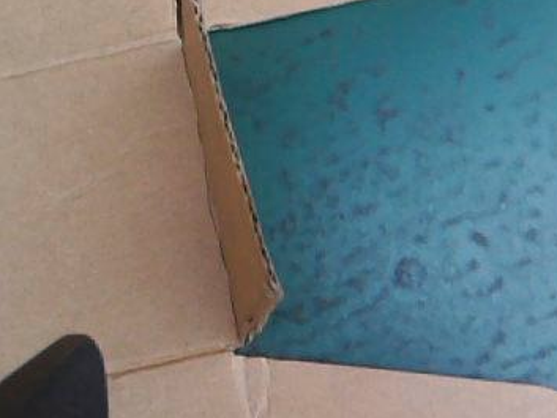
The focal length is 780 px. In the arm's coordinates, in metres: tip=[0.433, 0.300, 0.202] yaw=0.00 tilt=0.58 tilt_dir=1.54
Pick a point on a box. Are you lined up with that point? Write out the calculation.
Box: at (33, 175)
Where the gripper would land: (318, 375)
Error right in the image ≈ -0.090 m
Error up in the image ≈ 0.058 m
Image right, in the arm's axes = (cos(yaw), sin(yaw)) = (cos(0.00), sin(0.00)) = (1.000, 0.000)
Image up, in the arm's axes = (-sin(yaw), cos(yaw)) = (0.000, 1.000)
Move = error right × image right + error up × image up = -0.090 × (1.000, 0.000) + 0.058 × (0.000, 1.000) = (-0.090, 0.058) m
Goal = tip + move = (0.433, 0.300) + (-0.090, 0.058) = (0.343, 0.358) m
Length of the move = √((-0.090)² + 0.058²) = 0.107 m
Lined up (within 0.02 m)? 0.107 ≥ 0.02, so no
